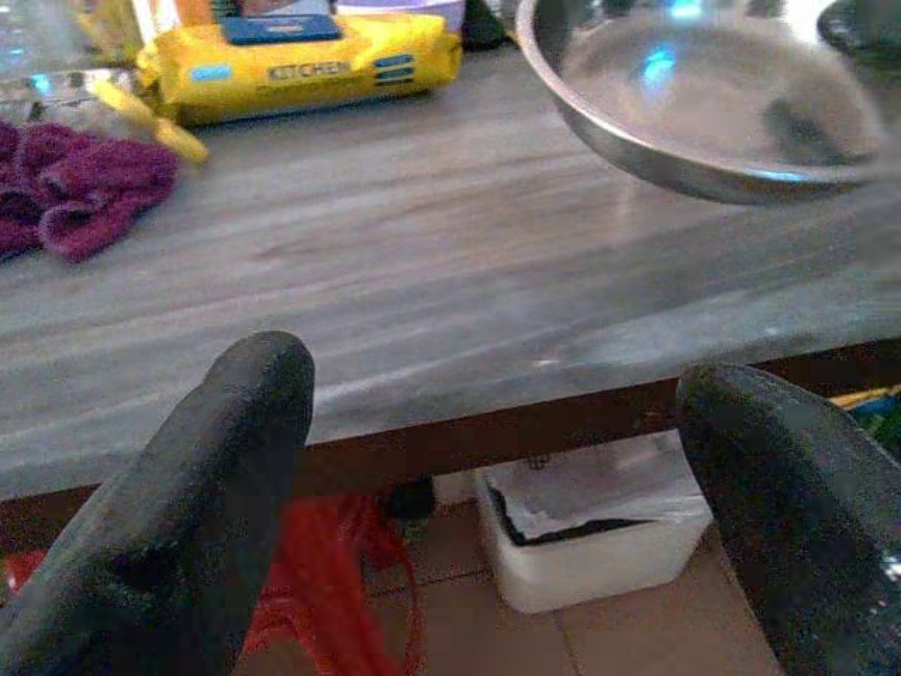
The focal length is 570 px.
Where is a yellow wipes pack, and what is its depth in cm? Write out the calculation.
Pixel: (202, 78)
Endpoints: (141, 79), (460, 52)
Span in the image = sqrt((460 - 141)^2 + (79 - 52)^2) = 320 px
Physical span: about 24.7 cm
Distance from the camera = focal length * physical span / span in the image = 570 * 24.7 / 320 = 44.0 cm
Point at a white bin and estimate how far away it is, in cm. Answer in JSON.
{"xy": [617, 562], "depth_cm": 81.0}
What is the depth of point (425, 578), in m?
0.90
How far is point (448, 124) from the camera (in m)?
0.39
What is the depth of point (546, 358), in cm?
20.3
